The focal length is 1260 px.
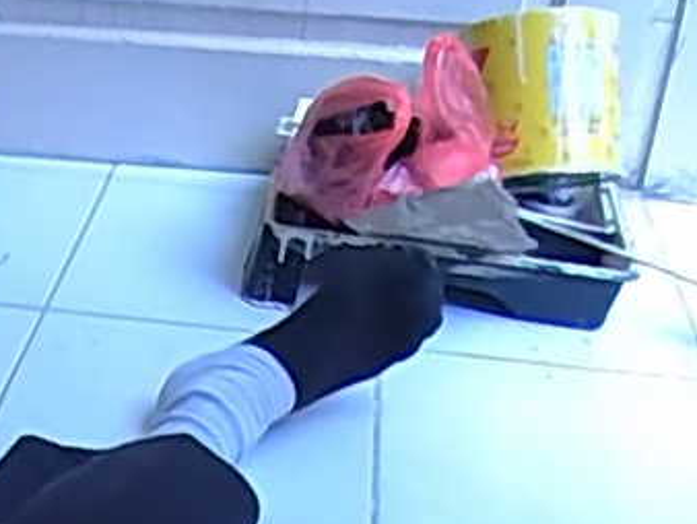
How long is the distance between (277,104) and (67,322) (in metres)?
0.38

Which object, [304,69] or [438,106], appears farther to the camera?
[304,69]

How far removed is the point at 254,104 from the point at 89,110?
0.583 feet

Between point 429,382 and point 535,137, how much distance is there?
10.73 inches

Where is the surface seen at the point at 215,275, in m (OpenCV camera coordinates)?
(-0.127, 0.013, 1.198)

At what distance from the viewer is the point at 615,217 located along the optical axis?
1.23m

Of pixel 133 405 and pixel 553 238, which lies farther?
pixel 553 238

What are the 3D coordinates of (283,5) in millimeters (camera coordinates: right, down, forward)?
(-69, -272, 1352)

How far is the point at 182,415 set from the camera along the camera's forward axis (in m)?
0.89

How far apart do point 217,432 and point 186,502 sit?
0.07 metres

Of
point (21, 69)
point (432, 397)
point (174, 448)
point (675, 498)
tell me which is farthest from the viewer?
point (21, 69)

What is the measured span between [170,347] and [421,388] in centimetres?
21.7

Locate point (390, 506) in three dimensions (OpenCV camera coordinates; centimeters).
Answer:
(3.1, 17.8, 91.7)

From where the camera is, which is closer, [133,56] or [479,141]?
[479,141]

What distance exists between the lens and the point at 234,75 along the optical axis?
1356 millimetres

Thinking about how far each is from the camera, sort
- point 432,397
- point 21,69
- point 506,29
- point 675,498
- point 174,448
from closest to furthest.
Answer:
1. point 174,448
2. point 675,498
3. point 432,397
4. point 506,29
5. point 21,69

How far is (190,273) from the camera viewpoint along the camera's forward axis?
1.22 metres

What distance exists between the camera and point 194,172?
4.430 ft

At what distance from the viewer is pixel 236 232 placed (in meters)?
1.25

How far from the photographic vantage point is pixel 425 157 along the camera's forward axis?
1109 mm

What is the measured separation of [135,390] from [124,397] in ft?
0.03

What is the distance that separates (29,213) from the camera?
1301 mm

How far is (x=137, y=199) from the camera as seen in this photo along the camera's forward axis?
1329 millimetres
